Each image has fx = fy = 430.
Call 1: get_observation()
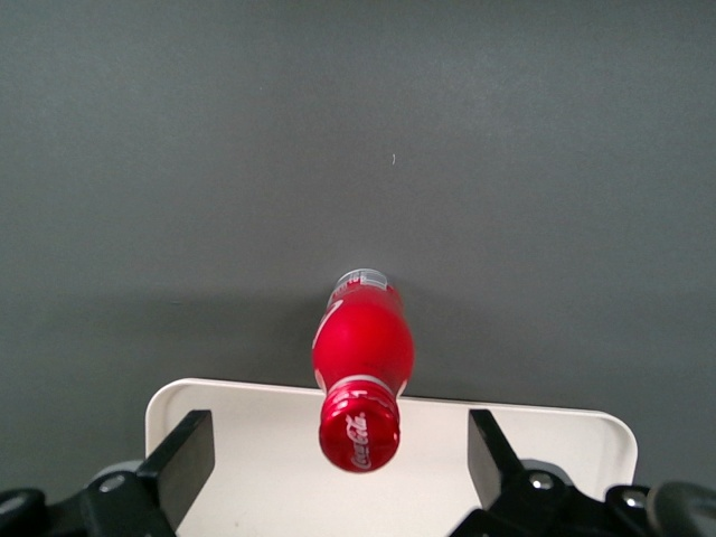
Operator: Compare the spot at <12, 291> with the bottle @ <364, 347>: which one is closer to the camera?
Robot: The bottle @ <364, 347>
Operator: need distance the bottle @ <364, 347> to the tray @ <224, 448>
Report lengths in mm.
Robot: 223 mm
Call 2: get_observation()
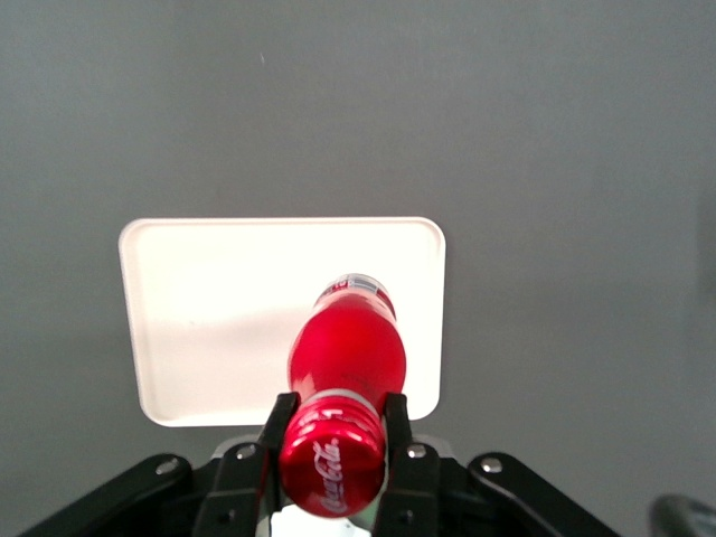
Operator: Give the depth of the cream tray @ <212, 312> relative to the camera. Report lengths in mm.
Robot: 524 mm
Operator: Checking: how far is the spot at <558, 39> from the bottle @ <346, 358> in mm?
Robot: 489 mm
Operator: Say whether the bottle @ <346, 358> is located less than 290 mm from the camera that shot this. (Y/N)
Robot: Y
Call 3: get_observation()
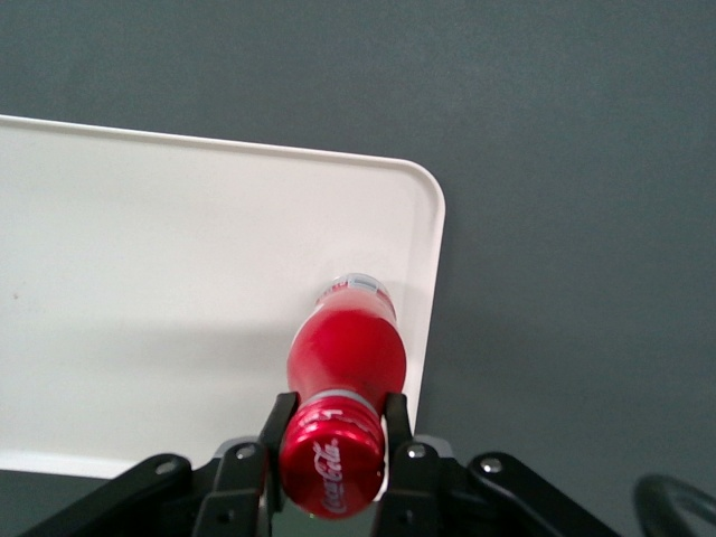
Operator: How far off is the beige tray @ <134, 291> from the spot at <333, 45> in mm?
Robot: 224 mm
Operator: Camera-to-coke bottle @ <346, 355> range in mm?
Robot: 162 mm
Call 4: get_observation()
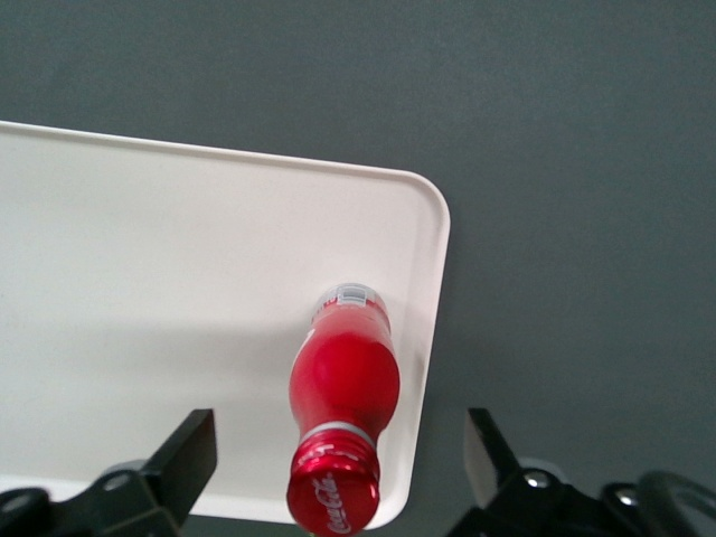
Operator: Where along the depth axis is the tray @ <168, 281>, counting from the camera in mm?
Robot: 291 mm
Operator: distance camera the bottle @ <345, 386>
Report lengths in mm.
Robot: 172 mm
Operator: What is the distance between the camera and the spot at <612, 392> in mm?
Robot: 315 mm
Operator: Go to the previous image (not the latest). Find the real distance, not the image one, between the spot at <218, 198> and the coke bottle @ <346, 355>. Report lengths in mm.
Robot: 190 mm
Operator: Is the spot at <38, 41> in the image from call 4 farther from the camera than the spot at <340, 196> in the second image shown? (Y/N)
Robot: N
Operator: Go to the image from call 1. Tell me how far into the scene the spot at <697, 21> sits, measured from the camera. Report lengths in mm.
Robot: 287 mm
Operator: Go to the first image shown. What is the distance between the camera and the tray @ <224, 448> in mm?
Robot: 333 mm
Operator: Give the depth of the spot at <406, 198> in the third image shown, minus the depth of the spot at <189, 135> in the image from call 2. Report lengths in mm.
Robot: -170 mm
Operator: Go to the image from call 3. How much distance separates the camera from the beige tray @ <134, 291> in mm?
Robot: 314 mm
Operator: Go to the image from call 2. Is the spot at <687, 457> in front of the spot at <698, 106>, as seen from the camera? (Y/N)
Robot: N
